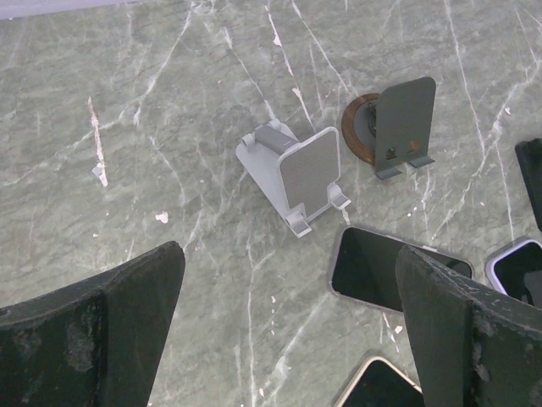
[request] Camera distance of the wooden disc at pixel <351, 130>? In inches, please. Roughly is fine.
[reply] around 16 in
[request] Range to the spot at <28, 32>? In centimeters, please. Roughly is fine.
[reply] around 43 cm
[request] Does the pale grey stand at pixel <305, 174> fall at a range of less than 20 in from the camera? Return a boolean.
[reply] true
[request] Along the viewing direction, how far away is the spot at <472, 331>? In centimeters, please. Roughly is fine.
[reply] around 8 cm
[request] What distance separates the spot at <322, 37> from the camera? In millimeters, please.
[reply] around 455 mm
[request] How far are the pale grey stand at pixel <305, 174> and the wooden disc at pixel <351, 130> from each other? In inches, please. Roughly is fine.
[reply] around 5 in
